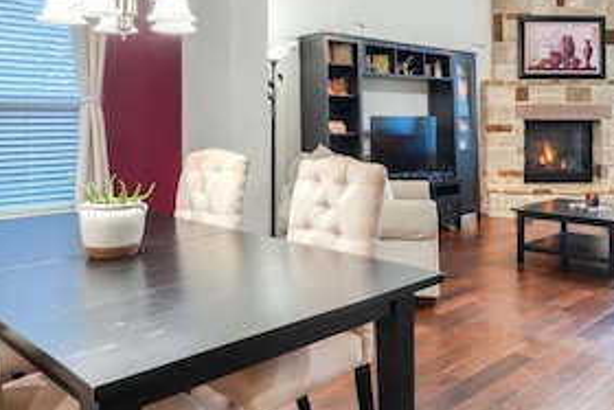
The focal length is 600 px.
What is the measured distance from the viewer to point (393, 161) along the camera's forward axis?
19.7 ft

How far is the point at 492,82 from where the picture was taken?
6949 millimetres

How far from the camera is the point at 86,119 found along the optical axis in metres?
3.98

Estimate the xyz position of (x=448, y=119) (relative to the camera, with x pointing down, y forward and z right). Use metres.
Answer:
(-0.95, 6.42, 1.55)

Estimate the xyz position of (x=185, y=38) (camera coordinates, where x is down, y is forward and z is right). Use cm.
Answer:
(-125, 443, -89)

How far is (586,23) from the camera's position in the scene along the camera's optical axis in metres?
6.86

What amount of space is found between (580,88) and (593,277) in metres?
3.37

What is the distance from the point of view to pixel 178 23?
219 centimetres

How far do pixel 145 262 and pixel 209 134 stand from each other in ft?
7.61

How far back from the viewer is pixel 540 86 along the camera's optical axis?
690cm

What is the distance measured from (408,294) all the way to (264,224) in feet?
9.03

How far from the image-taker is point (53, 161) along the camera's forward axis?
4.05m

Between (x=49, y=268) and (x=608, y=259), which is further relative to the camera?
(x=608, y=259)

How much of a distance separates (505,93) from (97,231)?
593 centimetres

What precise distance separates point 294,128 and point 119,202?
349 centimetres

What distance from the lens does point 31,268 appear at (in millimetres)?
2003

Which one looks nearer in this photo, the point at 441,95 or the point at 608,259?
the point at 608,259

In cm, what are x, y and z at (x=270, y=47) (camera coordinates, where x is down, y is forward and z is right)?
(-136, 503, -30)

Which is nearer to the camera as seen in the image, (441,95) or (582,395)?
(582,395)

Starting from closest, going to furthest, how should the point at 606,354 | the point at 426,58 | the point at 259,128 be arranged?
1. the point at 606,354
2. the point at 259,128
3. the point at 426,58

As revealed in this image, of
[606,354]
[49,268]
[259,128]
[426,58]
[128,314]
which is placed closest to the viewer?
[128,314]

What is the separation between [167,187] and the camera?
15.0ft

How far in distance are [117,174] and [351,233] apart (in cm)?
254
